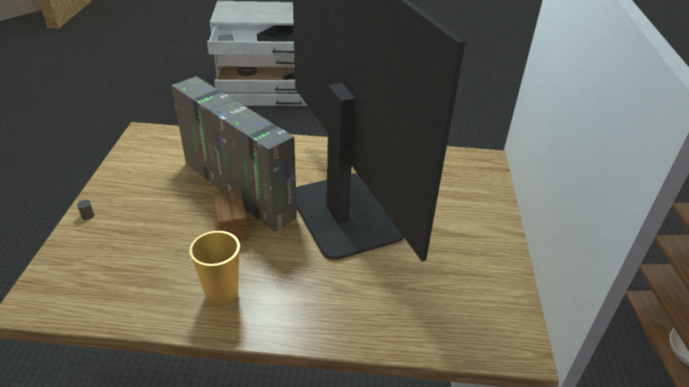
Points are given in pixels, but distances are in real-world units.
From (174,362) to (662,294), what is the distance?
5.400ft

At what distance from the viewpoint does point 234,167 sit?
1070 mm

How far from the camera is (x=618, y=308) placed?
2.056 metres

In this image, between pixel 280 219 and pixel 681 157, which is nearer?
pixel 681 157

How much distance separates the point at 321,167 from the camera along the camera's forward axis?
1233 millimetres

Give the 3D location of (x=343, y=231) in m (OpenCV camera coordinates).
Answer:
(-0.002, 0.072, 1.063)

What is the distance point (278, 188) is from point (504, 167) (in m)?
0.537

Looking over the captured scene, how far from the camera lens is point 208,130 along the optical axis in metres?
1.078

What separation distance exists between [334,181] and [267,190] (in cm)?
12.5

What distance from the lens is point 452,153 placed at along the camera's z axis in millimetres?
1290

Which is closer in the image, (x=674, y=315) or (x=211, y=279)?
(x=211, y=279)

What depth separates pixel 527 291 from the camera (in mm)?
975

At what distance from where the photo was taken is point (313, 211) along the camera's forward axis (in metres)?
1.104

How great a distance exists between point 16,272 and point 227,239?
5.222ft

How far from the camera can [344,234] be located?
105.6 cm

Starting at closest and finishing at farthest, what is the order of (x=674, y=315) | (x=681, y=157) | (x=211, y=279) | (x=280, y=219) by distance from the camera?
(x=681, y=157)
(x=211, y=279)
(x=280, y=219)
(x=674, y=315)

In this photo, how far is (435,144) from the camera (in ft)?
2.336

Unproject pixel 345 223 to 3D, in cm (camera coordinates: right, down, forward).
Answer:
(0.2, 5.8, 108.0)

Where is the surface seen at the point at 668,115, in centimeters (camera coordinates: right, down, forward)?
(33.9, -8.2, 58.6)

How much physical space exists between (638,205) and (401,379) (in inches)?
51.59

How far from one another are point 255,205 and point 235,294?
20.4 centimetres

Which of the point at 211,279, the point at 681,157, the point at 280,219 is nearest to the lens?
the point at 681,157
